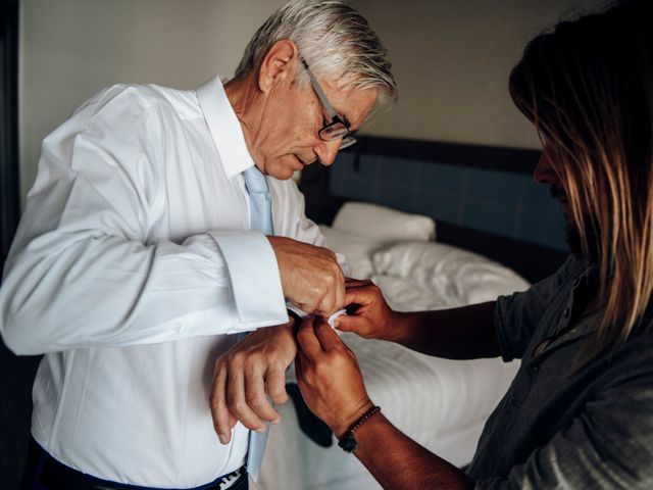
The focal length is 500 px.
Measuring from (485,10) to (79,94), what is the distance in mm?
2785

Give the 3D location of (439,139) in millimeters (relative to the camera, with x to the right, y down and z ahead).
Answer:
(674, -631, 3012)

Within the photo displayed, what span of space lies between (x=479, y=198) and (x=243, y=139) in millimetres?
2120

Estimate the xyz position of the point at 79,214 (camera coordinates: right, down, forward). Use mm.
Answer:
(-309, -38, 630)

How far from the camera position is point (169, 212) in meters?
0.84

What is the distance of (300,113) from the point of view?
95 centimetres

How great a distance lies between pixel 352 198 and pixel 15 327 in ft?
10.0

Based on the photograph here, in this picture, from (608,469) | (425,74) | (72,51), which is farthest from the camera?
(72,51)

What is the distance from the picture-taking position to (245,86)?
0.97 metres

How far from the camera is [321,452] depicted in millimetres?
1638

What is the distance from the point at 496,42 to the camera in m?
2.63

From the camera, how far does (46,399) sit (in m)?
0.87

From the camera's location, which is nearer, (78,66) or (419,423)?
(419,423)

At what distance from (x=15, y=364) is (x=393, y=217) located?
2.29m

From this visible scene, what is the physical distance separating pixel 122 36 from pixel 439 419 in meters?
3.31

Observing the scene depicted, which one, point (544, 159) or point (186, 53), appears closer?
point (544, 159)

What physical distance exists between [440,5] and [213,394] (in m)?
2.76

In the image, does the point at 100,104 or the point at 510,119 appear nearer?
the point at 100,104

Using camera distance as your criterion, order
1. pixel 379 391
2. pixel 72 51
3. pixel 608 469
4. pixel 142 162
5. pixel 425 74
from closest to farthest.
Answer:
pixel 608 469 → pixel 142 162 → pixel 379 391 → pixel 425 74 → pixel 72 51

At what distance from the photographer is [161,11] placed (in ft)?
11.9

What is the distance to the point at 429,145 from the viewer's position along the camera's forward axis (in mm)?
3021

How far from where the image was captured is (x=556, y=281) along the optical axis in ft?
3.23

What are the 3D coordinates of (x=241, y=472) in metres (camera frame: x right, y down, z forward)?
(-0.17, 0.46, 1.01)
